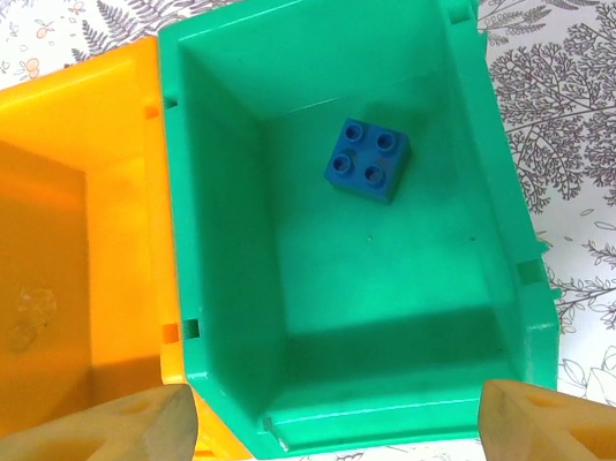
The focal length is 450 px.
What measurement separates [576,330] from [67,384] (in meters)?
0.25

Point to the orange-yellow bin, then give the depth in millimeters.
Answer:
(29,243), 240 millimeters

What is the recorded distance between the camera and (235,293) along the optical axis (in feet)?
0.60

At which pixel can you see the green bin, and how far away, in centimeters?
[225,301], 17.2 centimeters

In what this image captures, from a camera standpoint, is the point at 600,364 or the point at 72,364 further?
the point at 72,364

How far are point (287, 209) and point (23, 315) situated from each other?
141mm

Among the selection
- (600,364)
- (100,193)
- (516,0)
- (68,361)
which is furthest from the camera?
(100,193)

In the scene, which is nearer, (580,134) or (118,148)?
(580,134)

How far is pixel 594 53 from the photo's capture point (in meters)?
0.20

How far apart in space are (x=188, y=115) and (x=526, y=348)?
145 millimetres

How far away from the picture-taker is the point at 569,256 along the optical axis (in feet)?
0.64

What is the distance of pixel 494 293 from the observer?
184 millimetres

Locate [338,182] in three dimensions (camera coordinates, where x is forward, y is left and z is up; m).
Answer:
(0.212, -0.014, 0.022)

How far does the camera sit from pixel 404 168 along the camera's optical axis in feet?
0.72

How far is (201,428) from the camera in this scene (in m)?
0.18

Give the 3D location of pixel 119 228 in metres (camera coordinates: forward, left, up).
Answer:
(0.272, 0.111, 0.001)

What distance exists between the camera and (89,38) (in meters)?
0.31

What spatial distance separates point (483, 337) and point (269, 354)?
0.315ft

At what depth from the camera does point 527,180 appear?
205 millimetres
